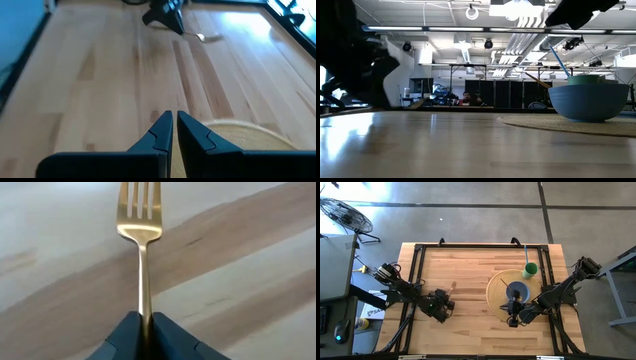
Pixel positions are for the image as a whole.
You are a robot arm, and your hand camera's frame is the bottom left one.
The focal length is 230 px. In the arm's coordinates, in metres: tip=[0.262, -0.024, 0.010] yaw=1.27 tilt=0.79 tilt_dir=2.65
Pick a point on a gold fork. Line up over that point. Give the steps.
Gold fork: pixel (141, 224)
Spot straight below the gripper: (143, 329)
Offset right in the picture ≈ -0.003 m
Offset up in the picture ≈ 0.058 m
Picture right, in the arm's axes = (cos(yaw), sin(yaw)) = (cos(1.27), sin(1.27)) = (0.296, 0.955)
Picture up, in the arm's axes = (-sin(yaw), cos(yaw)) = (-0.955, 0.296)
Move = offset right × picture right + offset up × picture up = -0.003 × (0.296, 0.955) + 0.058 × (-0.955, 0.296) = (-0.056, 0.014) m
Target = tip + move = (0.262, -0.024) + (-0.056, 0.014) = (0.206, -0.010) m
Length of the move = √((-0.056)² + 0.014²) = 0.058 m
Lined up before the move (within 0.02 m)? 0.058 ≥ 0.02, so no
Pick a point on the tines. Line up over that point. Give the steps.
Tines: pixel (135, 191)
Spot straight below the gripper: (143, 329)
Offset right in the picture ≈ -0.007 m
Offset up in the picture ≈ 0.083 m
Picture right, in the arm's axes = (cos(yaw), sin(yaw)) = (cos(1.27), sin(1.27)) = (0.296, 0.955)
Picture up, in the arm's axes = (-sin(yaw), cos(yaw)) = (-0.955, 0.296)
Move = offset right × picture right + offset up × picture up = -0.007 × (0.296, 0.955) + 0.083 × (-0.955, 0.296) = (-0.081, 0.018) m
Target = tip + move = (0.262, -0.024) + (-0.081, 0.018) = (0.181, -0.006) m
Length of the move = √((-0.081)² + 0.018²) = 0.083 m
Lined up before the move (within 0.02 m)? 0.083 ≥ 0.02, so no
